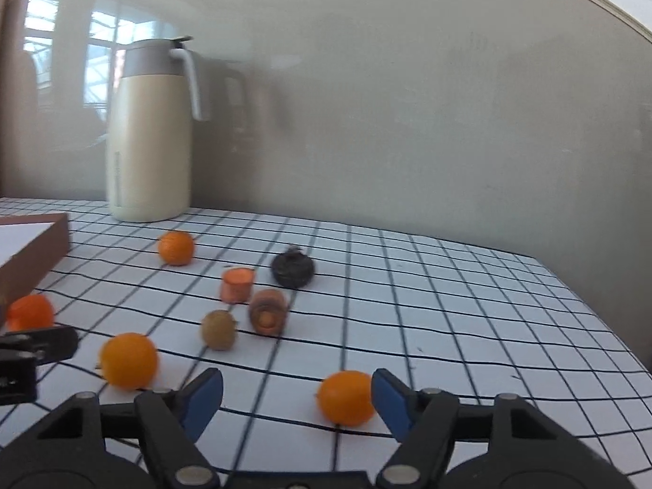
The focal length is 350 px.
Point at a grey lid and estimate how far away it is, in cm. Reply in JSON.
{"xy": [148, 57], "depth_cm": 37.3}
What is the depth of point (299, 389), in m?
0.21
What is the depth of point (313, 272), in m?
0.33
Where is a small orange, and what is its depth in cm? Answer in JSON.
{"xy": [342, 396], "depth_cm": 17.4}
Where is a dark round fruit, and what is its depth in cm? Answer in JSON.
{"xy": [292, 268], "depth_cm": 32.2}
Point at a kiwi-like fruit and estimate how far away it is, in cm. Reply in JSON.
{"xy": [219, 325], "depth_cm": 22.4}
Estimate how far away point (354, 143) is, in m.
0.51
